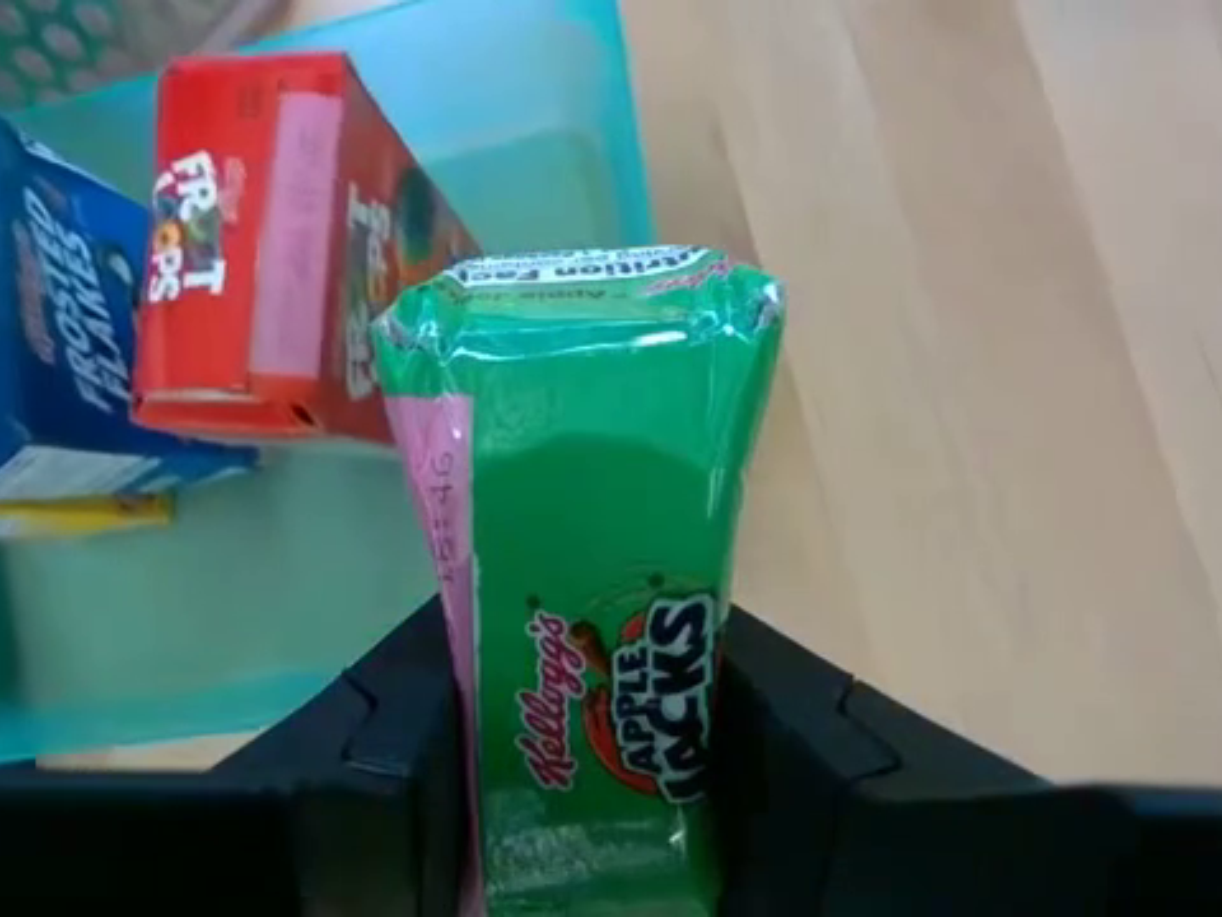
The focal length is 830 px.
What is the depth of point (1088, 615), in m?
0.235
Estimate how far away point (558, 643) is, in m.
0.069
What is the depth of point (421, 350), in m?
0.066
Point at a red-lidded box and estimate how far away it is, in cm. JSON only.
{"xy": [306, 217], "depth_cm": 14.9}
